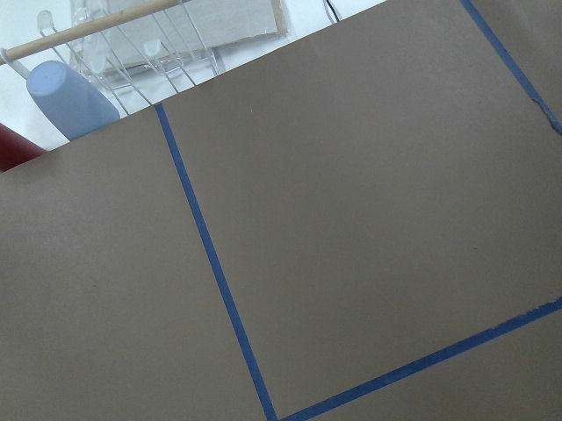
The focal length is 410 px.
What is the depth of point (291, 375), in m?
0.414
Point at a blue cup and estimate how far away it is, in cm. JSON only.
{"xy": [71, 97], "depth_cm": 49.4}
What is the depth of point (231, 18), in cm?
61.4
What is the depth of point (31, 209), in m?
0.507
